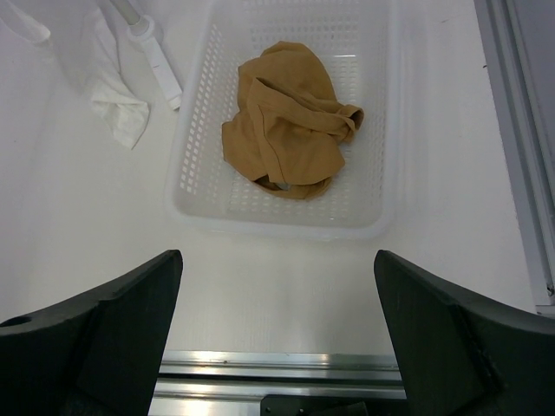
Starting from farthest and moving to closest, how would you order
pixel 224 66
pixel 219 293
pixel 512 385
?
pixel 224 66 > pixel 219 293 > pixel 512 385

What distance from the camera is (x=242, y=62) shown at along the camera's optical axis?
21.17 inches

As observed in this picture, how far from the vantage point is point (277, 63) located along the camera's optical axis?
1.526 feet

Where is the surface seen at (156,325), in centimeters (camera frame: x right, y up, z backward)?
(-4.4, -4.0, -11.8)

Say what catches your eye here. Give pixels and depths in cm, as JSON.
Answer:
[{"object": "basket", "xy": [277, 227], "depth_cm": 36.9}]

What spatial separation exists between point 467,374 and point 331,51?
0.531m

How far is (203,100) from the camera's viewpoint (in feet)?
1.485

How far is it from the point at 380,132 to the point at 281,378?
32.5cm

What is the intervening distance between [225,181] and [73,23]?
1.381ft

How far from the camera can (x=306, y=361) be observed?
0.423 m

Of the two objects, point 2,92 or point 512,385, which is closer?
point 512,385

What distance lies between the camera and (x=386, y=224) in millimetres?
346

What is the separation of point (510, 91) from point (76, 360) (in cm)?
58.8

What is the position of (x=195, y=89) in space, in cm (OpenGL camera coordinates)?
(-11.1, 15.8, -43.8)

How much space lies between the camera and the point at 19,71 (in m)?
0.640

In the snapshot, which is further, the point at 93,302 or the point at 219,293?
the point at 219,293

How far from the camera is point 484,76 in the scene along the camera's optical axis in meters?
0.484

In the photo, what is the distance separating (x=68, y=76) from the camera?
56.5cm
